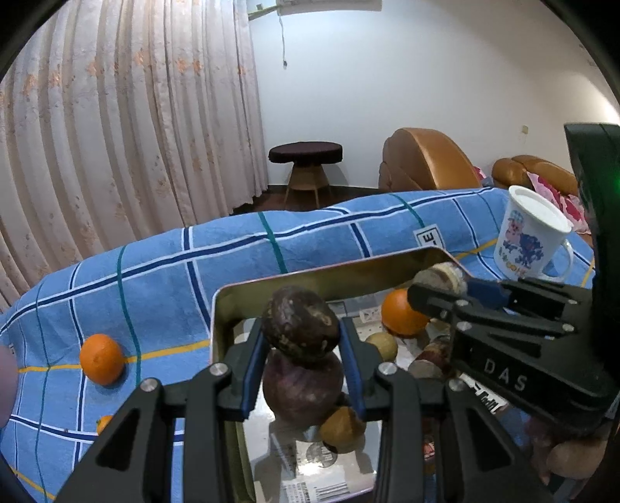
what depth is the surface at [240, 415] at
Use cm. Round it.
6
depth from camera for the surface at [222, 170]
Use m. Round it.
1.64
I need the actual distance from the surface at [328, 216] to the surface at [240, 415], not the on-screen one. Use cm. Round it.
19
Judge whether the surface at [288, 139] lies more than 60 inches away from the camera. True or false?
true
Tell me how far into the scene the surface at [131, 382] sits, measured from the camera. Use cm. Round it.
14
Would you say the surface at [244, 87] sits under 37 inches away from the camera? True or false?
false
